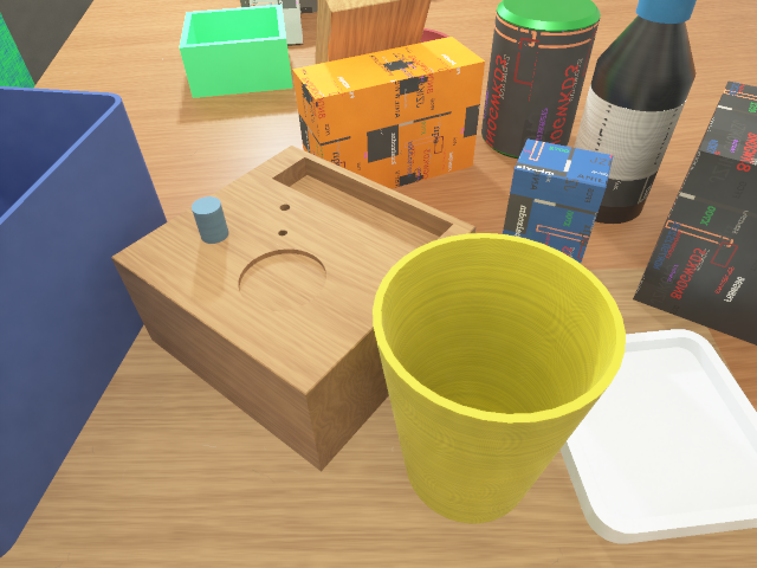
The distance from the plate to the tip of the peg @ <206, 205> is 2.0 cm.
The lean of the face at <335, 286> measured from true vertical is 90 deg.
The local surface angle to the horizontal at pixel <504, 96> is 90 deg.
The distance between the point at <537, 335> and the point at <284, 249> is 13.2 cm.
